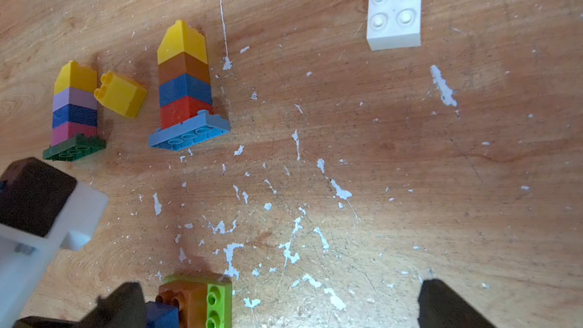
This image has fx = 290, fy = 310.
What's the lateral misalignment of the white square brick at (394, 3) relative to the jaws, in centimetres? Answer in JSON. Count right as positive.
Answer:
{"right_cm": 7.1}
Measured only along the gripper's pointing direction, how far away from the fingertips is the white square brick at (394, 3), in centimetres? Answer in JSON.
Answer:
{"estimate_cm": 13.8}
